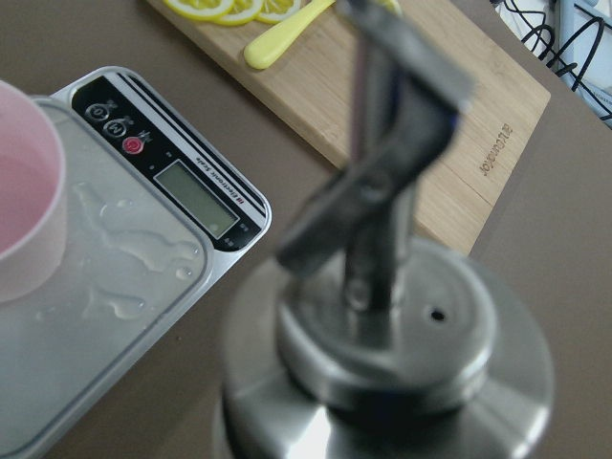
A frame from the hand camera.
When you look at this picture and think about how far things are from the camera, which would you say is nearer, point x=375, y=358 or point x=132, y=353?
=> Point x=375, y=358.
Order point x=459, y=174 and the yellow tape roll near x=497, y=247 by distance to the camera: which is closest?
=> Not found.
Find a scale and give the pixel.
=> x=115, y=316
